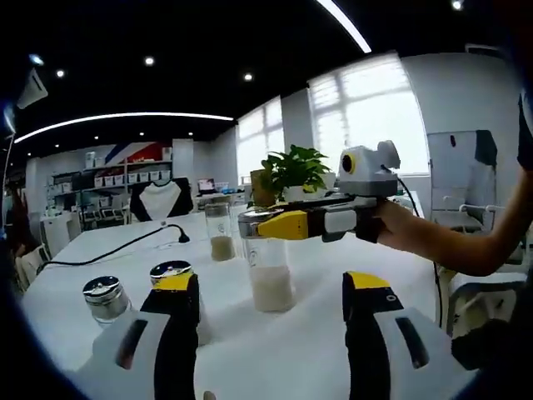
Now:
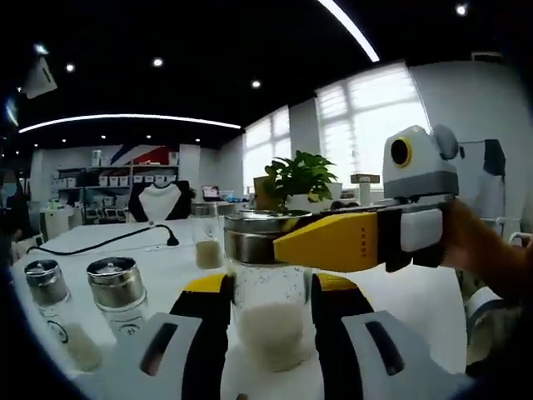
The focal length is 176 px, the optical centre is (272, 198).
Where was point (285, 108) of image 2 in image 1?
[277, 99]
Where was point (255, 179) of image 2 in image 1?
[251, 173]
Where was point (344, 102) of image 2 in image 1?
[336, 92]
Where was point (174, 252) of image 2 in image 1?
[187, 248]
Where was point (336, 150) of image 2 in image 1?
[328, 140]
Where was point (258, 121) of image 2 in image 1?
[251, 112]
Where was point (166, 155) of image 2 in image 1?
[159, 151]
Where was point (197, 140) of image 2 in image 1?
[190, 134]
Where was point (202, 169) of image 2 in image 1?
[196, 162]
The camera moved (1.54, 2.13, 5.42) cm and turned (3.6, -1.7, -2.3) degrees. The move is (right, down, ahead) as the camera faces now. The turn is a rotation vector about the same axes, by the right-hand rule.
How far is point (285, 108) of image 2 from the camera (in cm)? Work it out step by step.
Same point in image 1: (277, 99)
Lens distortion: too large to triangulate
Estimated depth ≈ 323.4 cm
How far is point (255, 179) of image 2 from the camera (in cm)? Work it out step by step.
Same point in image 1: (251, 173)
Lens distortion: small
Without the rotation = (251, 173) rotated by (-3.6, 1.7, 2.3) degrees = (257, 184)
Parallax in y = 184 - 179 = 5 px, too small to triangulate
Estimated depth ≈ 118.5 cm
